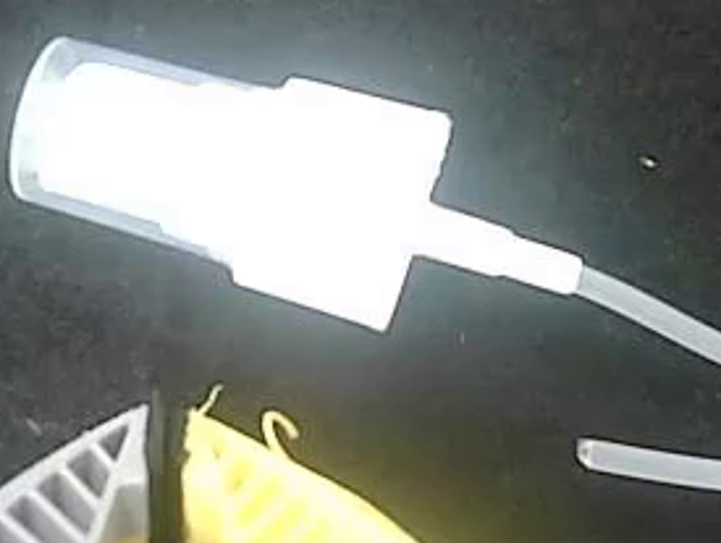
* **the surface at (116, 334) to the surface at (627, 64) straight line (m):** 0.072
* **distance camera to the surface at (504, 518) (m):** 0.149
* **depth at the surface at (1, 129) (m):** 0.149
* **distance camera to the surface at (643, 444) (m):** 0.150
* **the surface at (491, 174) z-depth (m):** 0.147
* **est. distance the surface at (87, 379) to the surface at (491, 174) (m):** 0.056
